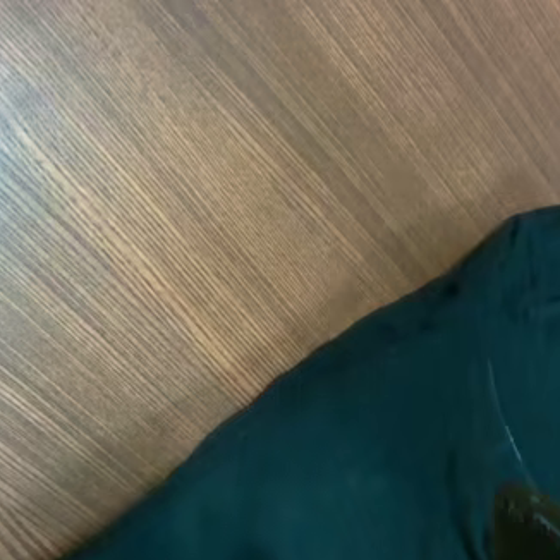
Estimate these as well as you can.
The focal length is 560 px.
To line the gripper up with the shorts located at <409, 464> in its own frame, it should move 4.6 inches to the right and 6.6 inches down.
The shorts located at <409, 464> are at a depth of 13.7 inches.
